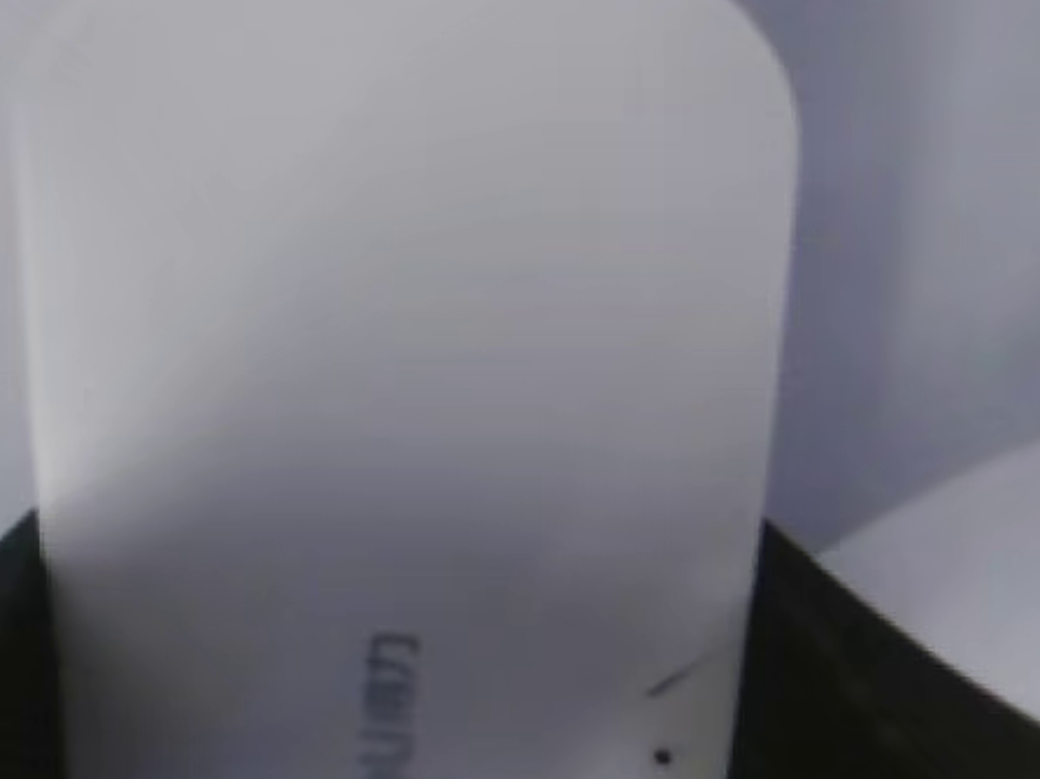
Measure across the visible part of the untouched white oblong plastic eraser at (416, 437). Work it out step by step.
Actual size ≈ 6.0 cm
Edges: (36, 437), (768, 437)
Size in the image = 768 - 36 = 732 px
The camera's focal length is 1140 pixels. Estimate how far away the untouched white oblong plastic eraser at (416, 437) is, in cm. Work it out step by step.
Depth = focal length × actual size / size in the image = 1140 × 6.0 / 732 = 9.3 cm
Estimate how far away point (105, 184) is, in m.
0.088
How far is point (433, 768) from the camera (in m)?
0.104
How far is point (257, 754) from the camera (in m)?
0.104
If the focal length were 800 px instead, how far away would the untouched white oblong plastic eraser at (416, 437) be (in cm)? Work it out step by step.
Depth = focal length × actual size / size in the image = 800 × 6.0 / 732 = 6.6 cm
